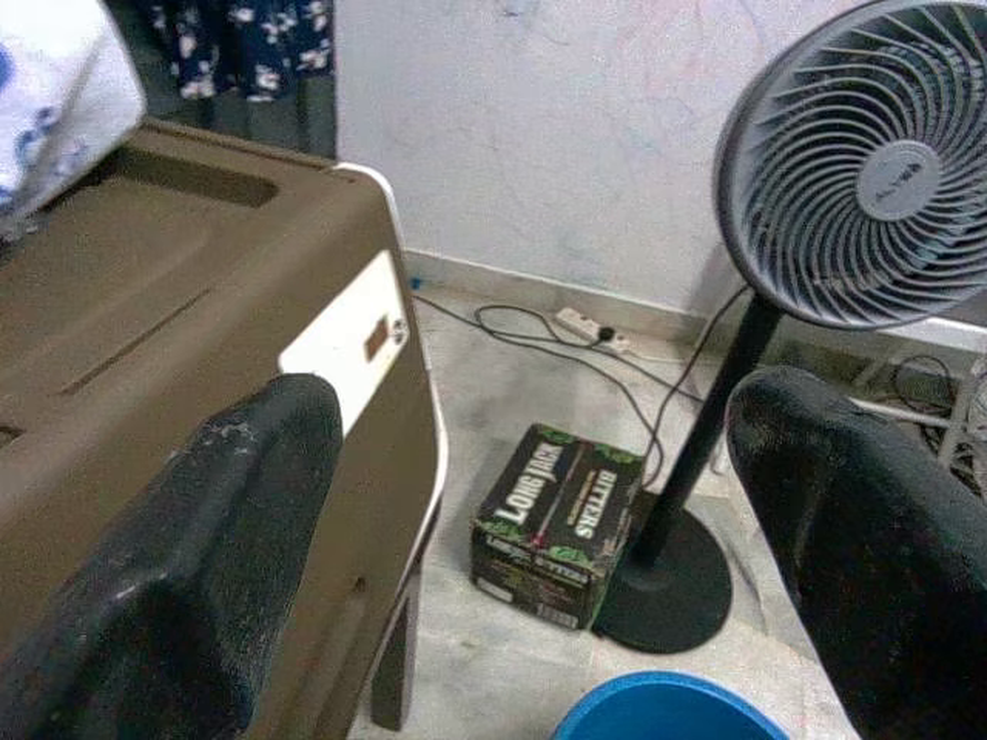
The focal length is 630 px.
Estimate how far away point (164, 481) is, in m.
0.065
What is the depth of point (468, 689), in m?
0.821
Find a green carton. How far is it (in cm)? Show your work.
Pixel: (555, 500)
Edge pixels: (522, 607), (584, 438)
Span in the image = √((584 - 522)² + (607 - 438)²) = 180 px
Physical span ≈ 26.8 cm
Depth = focal length · physical span / span in the image = 630 · 26.8 / 180 = 93.8 cm
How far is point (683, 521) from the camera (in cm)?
106.1
